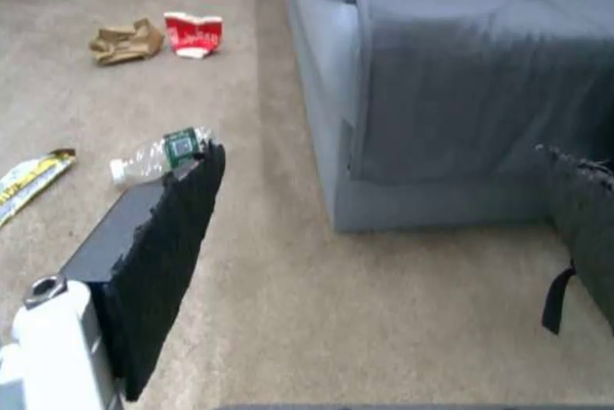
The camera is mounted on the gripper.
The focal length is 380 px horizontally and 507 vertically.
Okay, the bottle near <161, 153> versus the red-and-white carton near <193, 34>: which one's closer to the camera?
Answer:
bottle
